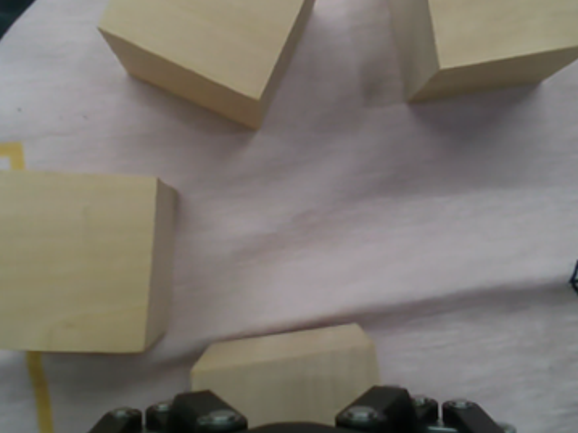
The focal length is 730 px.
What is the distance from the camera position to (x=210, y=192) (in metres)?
0.30

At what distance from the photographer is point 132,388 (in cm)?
29.5

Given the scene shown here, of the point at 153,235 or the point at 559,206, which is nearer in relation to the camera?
the point at 153,235

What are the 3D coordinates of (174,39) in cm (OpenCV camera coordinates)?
(-3.9, -6.0, 24.6)

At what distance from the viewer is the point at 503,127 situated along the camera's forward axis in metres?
0.31

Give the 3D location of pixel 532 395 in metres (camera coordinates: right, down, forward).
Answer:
(0.101, 0.074, 0.302)

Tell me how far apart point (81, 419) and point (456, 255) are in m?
0.17

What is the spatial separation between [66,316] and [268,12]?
4.78 inches

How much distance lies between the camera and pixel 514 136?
307 mm

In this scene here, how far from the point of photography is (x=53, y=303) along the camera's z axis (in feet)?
0.79

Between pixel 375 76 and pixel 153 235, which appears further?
pixel 375 76

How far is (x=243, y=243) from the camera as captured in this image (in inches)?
11.83

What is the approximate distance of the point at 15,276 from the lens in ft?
0.79

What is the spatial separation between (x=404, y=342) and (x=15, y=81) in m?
0.19

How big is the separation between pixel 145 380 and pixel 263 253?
0.07 m

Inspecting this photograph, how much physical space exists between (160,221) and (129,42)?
0.06 m

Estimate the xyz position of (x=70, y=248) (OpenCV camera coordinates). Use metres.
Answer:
(-0.072, 0.011, 0.241)

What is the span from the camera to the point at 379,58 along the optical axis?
0.31m

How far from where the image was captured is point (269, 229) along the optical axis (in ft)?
0.99

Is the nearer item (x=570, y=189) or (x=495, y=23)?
(x=495, y=23)

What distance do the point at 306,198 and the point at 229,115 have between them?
0.05m
